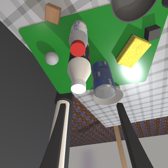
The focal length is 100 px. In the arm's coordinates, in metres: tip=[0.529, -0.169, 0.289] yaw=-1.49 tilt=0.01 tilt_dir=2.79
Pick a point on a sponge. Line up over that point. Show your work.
Sponge: at (132, 51)
Spot straight below the gripper: (86, 35)
Gap right in the picture: about 0.136 m
Gap up in the picture: about -0.033 m
Picture right, in the arm's axes = (cos(yaw), sin(yaw)) = (cos(-1.49), sin(-1.49)) = (0.081, -0.997)
Picture up, in the arm's axes = (-sin(yaw), cos(yaw)) = (0.997, 0.081)
Move = gap right * picture right + gap up * picture up = 0.136 * (0.081, -0.997) + (-0.033) * (0.997, 0.081) = (-0.022, -0.138) m
Goal = tip + move = (0.529, -0.169) + (-0.022, -0.138) = (0.507, -0.307) m
Length of the move = sqrt((-0.022)^2 + (-0.138)^2) = 0.140 m
Lined up before the move (within 0.02 m)? 0.140 >= 0.02, so no
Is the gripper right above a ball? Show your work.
Ball: at (51, 58)
Spot straight below the gripper: (86, 35)
Gap right in the picture: about -0.106 m
Gap up in the picture: about -0.052 m
Picture right, in the arm's axes = (cos(yaw), sin(yaw)) = (cos(-1.49), sin(-1.49)) = (0.081, -0.997)
Picture up, in the arm's axes = (-sin(yaw), cos(yaw)) = (0.997, 0.081)
Move = gap right * picture right + gap up * picture up = -0.106 * (0.081, -0.997) + (-0.052) * (0.997, 0.081) = (-0.060, 0.101) m
Goal = tip + move = (0.529, -0.169) + (-0.060, 0.101) = (0.469, -0.068) m
Length of the move = sqrt((-0.060)^2 + 0.101^2) = 0.117 m
Lined up (within 0.02 m)? 0.117 >= 0.02, so no
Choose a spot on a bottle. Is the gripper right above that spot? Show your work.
Bottle: at (79, 71)
Spot straight below the gripper: (86, 35)
Gap right in the picture: about -0.018 m
Gap up in the picture: about -0.016 m
Picture right, in the arm's axes = (cos(yaw), sin(yaw)) = (cos(-1.49), sin(-1.49)) = (0.081, -0.997)
Picture up, in the arm's axes = (-sin(yaw), cos(yaw)) = (0.997, 0.081)
Move = gap right * picture right + gap up * picture up = -0.018 * (0.081, -0.997) + (-0.016) * (0.997, 0.081) = (-0.017, 0.017) m
Goal = tip + move = (0.529, -0.169) + (-0.017, 0.017) = (0.512, -0.152) m
Length of the move = sqrt((-0.017)^2 + 0.017^2) = 0.024 m
Lined up (within 0.02 m)? 0.024 >= 0.02, so no
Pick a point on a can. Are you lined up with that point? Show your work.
Can: at (103, 80)
Spot straight below the gripper: (86, 35)
Gap right in the picture: about 0.045 m
Gap up in the picture: about -0.084 m
Picture right, in the arm's axes = (cos(yaw), sin(yaw)) = (cos(-1.49), sin(-1.49)) = (0.081, -0.997)
Picture up, in the arm's axes = (-sin(yaw), cos(yaw)) = (0.997, 0.081)
Move = gap right * picture right + gap up * picture up = 0.045 * (0.081, -0.997) + (-0.084) * (0.997, 0.081) = (-0.080, -0.052) m
Goal = tip + move = (0.529, -0.169) + (-0.080, -0.052) = (0.449, -0.221) m
Length of the move = sqrt((-0.080)^2 + (-0.052)^2) = 0.095 m
Lined up (within 0.02 m)? 0.095 >= 0.02, so no
